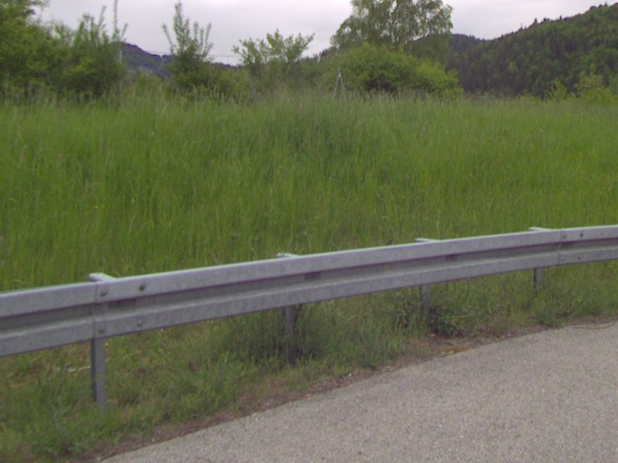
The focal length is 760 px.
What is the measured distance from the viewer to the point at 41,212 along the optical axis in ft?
23.1

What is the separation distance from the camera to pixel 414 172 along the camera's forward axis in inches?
382

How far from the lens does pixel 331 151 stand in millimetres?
10146

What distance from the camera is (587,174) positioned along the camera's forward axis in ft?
38.8

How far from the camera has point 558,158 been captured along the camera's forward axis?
40.5 ft

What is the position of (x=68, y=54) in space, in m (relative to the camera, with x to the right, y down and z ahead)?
(-4.68, -3.32, 14.62)

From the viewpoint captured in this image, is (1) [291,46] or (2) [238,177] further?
(1) [291,46]

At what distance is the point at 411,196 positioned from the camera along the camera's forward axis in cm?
947

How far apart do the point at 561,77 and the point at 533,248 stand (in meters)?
37.3

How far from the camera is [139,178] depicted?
7906mm

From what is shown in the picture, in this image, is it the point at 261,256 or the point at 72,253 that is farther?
the point at 261,256

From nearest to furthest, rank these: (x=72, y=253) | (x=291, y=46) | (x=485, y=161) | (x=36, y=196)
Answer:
(x=72, y=253)
(x=36, y=196)
(x=485, y=161)
(x=291, y=46)

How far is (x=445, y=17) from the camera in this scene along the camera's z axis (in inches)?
1696

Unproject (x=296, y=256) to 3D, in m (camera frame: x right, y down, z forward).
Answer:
(-0.12, 0.23, 7.78)

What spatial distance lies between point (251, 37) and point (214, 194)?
1103 cm

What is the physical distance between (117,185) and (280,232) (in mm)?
1724

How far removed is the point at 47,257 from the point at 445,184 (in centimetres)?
513

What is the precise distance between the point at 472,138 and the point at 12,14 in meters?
8.63

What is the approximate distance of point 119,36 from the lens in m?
15.1

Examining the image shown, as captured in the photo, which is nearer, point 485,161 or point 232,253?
point 232,253

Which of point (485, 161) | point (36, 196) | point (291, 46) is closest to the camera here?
point (36, 196)

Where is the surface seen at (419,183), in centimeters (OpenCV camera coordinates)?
(141, -59, 957)

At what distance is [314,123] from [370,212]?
5.77 feet
